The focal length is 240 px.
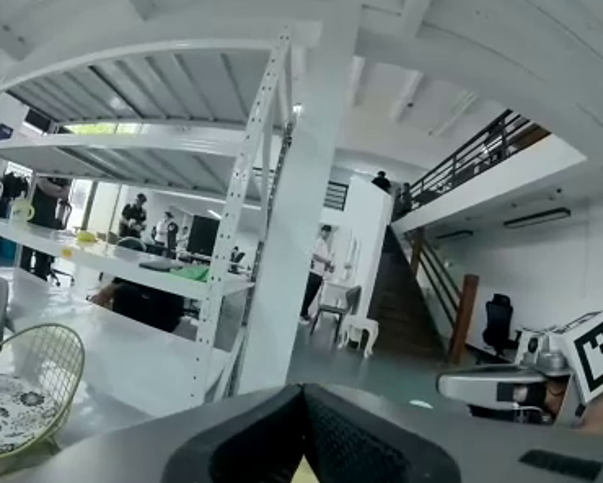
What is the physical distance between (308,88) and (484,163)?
12.621 feet

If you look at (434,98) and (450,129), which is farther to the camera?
(450,129)

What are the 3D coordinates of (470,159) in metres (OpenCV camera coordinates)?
(2.953, -1.496, 3.827)

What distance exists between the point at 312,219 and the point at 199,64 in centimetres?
83.8

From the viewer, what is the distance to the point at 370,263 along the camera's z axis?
3080mm

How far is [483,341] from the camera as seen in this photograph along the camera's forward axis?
347.4 centimetres

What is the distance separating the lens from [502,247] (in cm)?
365.6

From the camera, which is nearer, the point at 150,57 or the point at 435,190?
the point at 150,57

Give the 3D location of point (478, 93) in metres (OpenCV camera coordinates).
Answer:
(1.271, -1.091, 1.455)

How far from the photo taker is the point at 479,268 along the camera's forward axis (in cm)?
413.3

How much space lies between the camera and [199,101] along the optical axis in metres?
1.17

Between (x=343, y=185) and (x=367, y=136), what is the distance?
152.8 cm

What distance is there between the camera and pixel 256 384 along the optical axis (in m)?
1.05

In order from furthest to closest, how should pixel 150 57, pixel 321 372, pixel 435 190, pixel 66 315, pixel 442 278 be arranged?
pixel 435 190 → pixel 442 278 → pixel 321 372 → pixel 66 315 → pixel 150 57

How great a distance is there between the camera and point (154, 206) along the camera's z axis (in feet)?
18.67

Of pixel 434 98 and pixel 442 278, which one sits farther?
pixel 434 98

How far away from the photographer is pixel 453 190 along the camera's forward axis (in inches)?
149.81

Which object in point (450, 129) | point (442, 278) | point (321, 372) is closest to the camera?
point (321, 372)

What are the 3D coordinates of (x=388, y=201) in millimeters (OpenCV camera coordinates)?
(1151, -540, 3182)

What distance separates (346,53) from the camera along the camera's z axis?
124.3 centimetres

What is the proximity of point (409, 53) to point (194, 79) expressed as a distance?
4.323 feet

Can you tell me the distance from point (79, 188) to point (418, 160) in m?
8.54

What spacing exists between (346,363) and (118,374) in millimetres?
2186
